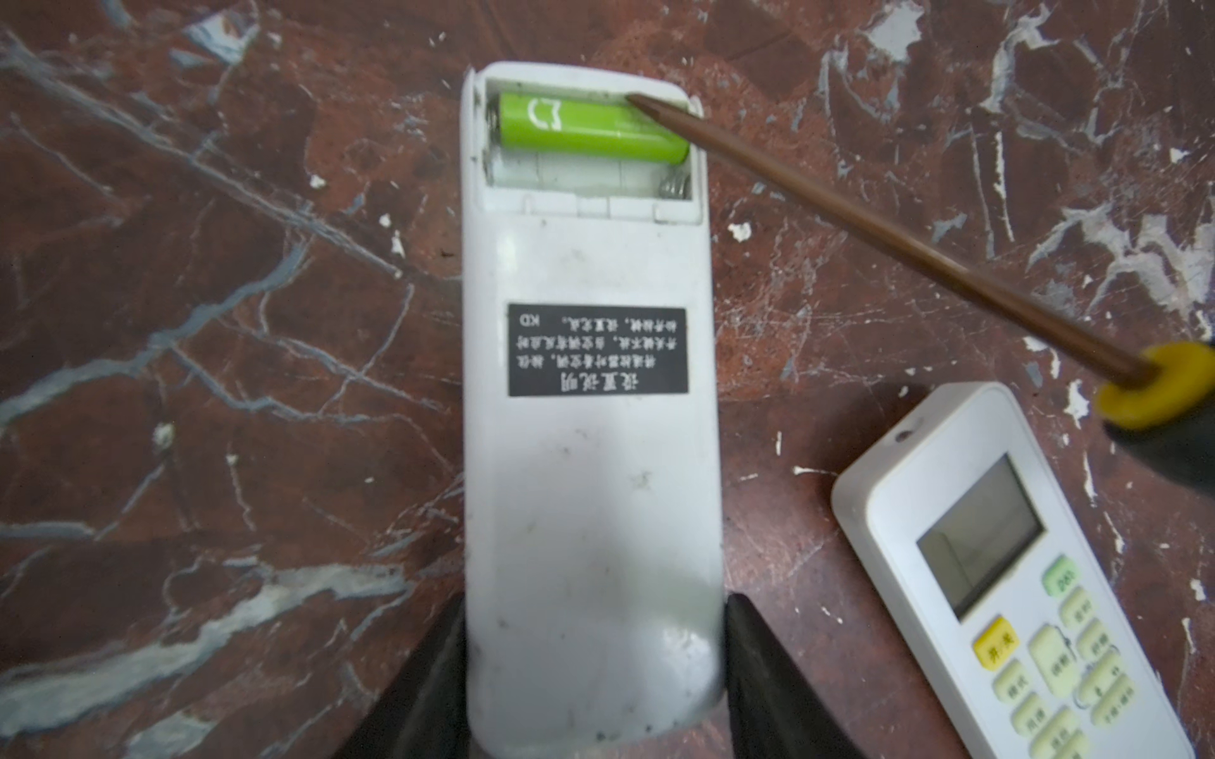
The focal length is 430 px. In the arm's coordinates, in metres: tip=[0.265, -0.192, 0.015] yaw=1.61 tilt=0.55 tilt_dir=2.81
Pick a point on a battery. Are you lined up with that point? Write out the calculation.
Battery: at (546, 124)
Spot straight below the gripper: (601, 624)
Offset right in the picture ≈ -0.013 m
Offset up in the picture ≈ 0.100 m
Picture right, in the arm's axes = (cos(yaw), sin(yaw)) = (cos(1.61), sin(1.61)) = (-0.039, 0.999)
Picture up, in the arm's axes = (-sin(yaw), cos(yaw)) = (-0.999, -0.039)
Move = offset right × picture right + offset up × picture up = -0.013 × (-0.039, 0.999) + 0.100 × (-0.999, -0.039) = (-0.099, -0.017) m
Target = tip + move = (0.265, -0.192) + (-0.099, -0.017) = (0.166, -0.209) m
Length of the move = √((-0.099)² + (-0.017)²) = 0.100 m
Lined up (within 0.02 m)? 0.100 ≥ 0.02, so no
